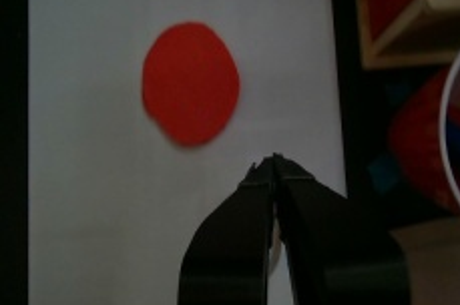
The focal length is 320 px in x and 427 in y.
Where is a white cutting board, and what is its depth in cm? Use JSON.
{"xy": [117, 207], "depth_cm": 27.5}
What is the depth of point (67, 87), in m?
0.284
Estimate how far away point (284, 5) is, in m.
0.305
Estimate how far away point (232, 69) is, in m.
0.290
